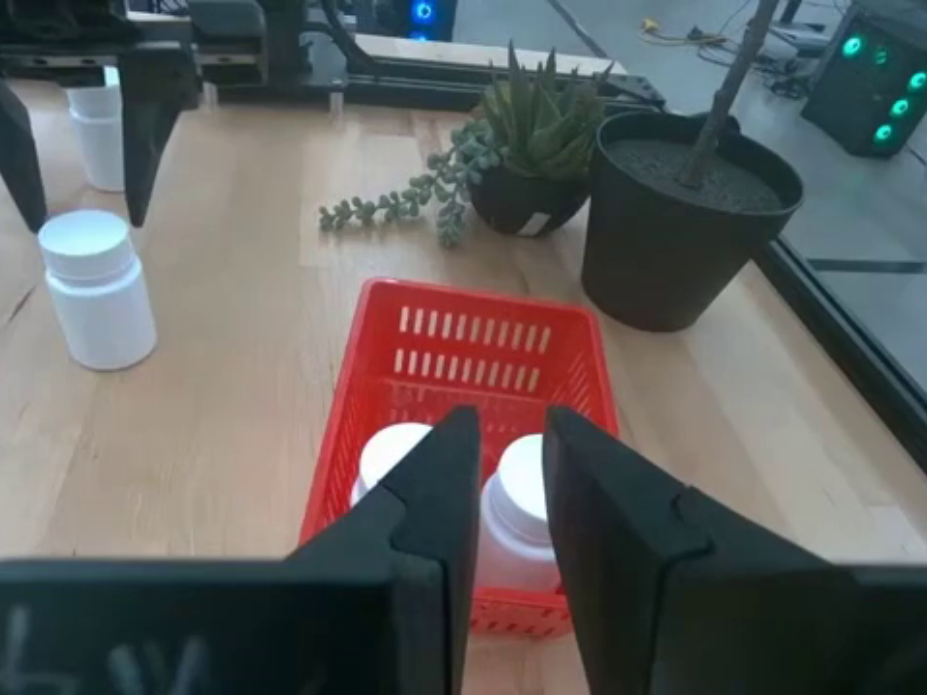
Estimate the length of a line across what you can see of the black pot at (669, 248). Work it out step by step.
Real span ≈ 9.5 cm
Edge pixels: (592, 209), (764, 243)
Span in the image = √((764 − 592)² + (243 − 209)²) = 175 px
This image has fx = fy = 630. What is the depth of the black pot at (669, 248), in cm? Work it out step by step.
Depth = focal length × real span ÷ span in the image = 630 × 9.5 ÷ 175 = 34.2 cm
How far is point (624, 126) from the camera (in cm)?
38.7
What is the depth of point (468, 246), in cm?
43.4
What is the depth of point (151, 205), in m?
0.415
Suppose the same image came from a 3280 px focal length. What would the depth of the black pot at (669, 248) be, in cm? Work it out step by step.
Depth = focal length × real span ÷ span in the image = 3280 × 9.5 ÷ 175 = 178.1 cm
